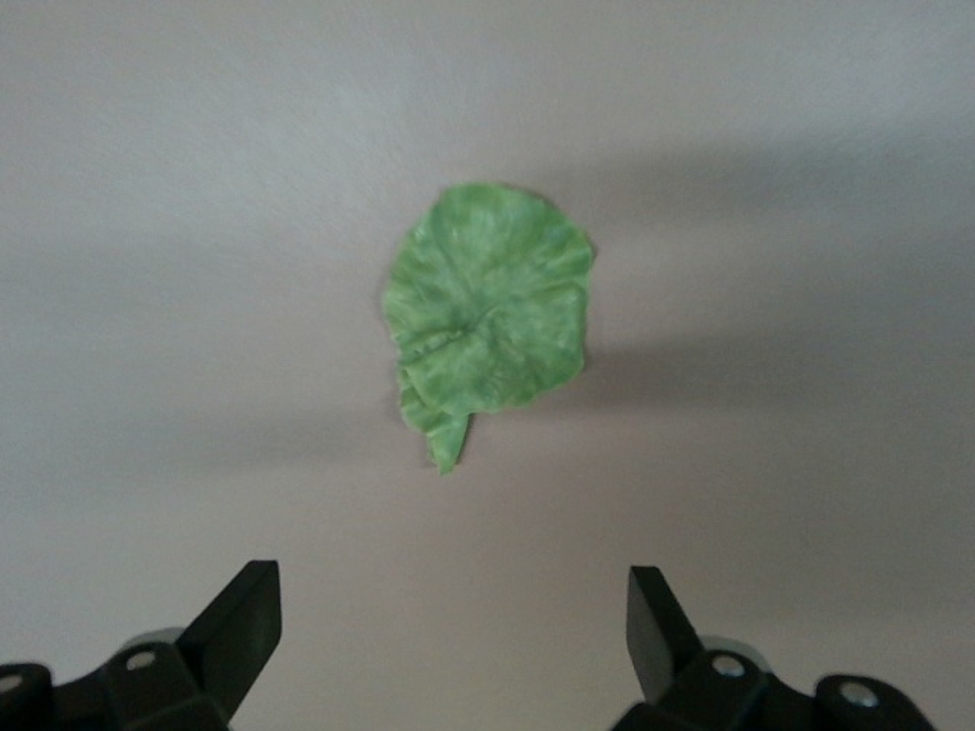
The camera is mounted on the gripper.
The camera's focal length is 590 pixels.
Input: The leaf at (485, 297) closer than 40 cm to the fingertips? Return a boolean.
Output: True
